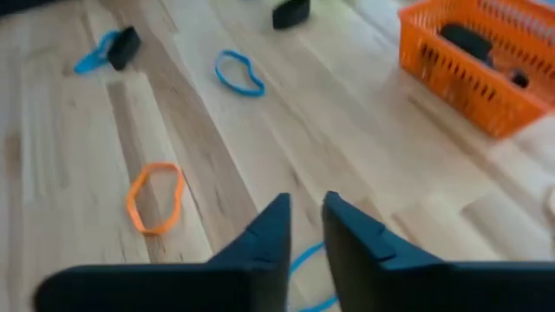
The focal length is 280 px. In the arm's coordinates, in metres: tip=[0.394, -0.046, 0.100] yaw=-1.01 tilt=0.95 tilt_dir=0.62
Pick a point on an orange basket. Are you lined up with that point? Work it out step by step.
Orange basket: at (501, 107)
Going straight down, the gripper lands at: (309, 266)
Gap right in the image ≈ 0.157 m
Gap up in the image ≈ 0.109 m
Image right, in the arm's axes = (cos(yaw), sin(yaw)) = (cos(-1.01), sin(-1.01)) = (0.532, -0.847)
Image up, in the arm's axes = (-sin(yaw), cos(yaw)) = (0.847, 0.532)
Move = gap right · image right + gap up · image up = 0.157 · (0.532, -0.847) + 0.109 · (0.847, 0.532) = (0.176, -0.075) m
Goal = tip + move = (0.394, -0.046) + (0.176, -0.075) = (0.570, -0.121) m
Length of the move = √(0.176² + (-0.075)²) = 0.191 m
Lined up (within 0.02 m)? 0.191 ≥ 0.02, so no
